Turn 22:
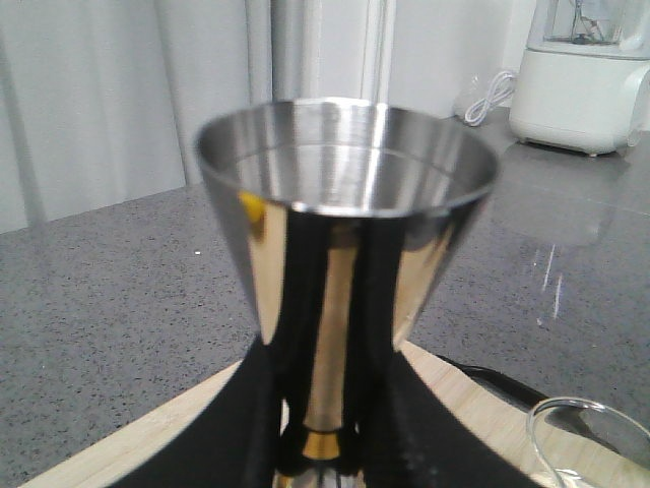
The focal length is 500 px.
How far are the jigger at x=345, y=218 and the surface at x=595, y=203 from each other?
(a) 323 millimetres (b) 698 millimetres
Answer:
b
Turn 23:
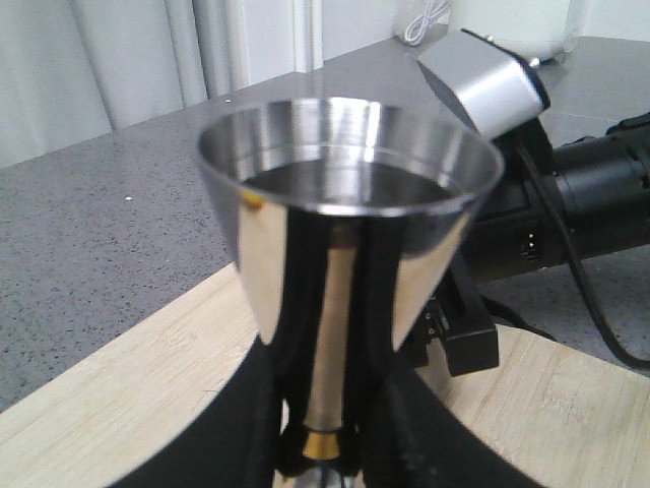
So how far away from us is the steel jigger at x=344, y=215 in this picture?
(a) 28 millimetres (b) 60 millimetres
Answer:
b
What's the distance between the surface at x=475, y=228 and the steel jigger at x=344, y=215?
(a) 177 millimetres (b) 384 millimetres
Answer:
a
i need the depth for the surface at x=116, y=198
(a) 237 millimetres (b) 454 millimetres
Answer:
b
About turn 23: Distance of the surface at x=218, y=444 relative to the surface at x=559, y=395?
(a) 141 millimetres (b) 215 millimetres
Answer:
b
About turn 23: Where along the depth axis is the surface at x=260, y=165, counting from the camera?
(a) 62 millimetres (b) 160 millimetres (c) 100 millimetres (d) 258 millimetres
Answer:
c
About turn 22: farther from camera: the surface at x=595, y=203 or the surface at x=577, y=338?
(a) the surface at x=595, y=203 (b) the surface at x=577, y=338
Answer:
a
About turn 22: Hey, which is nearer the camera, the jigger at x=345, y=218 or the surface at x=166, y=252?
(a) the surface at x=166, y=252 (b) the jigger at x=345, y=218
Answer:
b
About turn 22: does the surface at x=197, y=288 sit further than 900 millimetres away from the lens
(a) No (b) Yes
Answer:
a
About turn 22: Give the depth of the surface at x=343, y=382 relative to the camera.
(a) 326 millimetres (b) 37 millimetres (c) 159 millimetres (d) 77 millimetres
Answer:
d
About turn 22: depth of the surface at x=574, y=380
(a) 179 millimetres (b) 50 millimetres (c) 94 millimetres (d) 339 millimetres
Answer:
d
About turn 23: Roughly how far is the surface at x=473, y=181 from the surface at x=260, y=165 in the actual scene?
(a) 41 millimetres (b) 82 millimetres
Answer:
a
